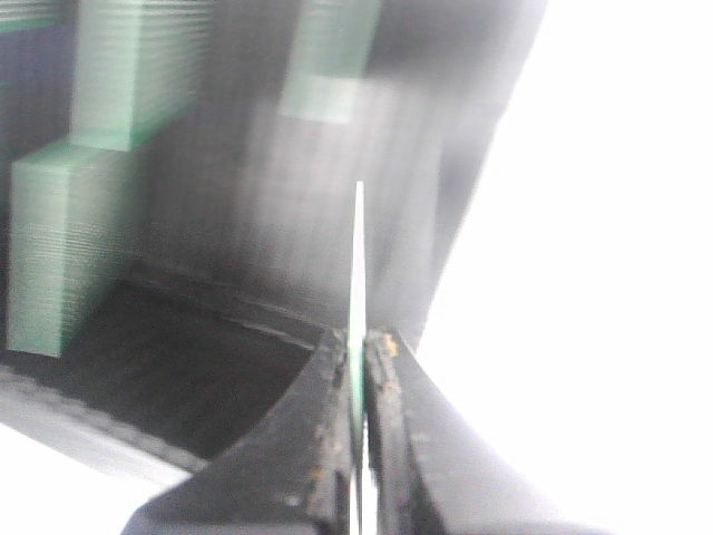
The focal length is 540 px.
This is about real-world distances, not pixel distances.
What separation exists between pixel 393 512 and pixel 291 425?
0.019 m

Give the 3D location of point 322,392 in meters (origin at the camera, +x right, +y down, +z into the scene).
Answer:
(-0.005, 0.023, 0.085)

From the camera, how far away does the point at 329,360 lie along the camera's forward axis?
0.101 metres

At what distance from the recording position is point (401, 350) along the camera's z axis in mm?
105

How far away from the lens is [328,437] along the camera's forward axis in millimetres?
72

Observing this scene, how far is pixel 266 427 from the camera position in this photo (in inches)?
2.91

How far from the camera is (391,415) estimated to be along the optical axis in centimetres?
8.4

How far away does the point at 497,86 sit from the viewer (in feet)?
0.620

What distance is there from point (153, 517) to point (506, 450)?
0.215 m

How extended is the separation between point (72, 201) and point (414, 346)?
0.137 m

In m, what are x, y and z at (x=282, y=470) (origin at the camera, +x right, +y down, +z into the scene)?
(-0.008, 0.025, 0.059)

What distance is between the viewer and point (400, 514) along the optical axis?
0.236 ft

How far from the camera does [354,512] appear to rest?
0.286 ft

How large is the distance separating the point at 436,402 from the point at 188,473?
0.330ft

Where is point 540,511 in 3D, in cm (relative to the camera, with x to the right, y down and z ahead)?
(1.8, 2.6, 5.4)

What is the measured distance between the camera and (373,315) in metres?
0.226

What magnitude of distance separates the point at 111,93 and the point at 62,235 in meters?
0.057
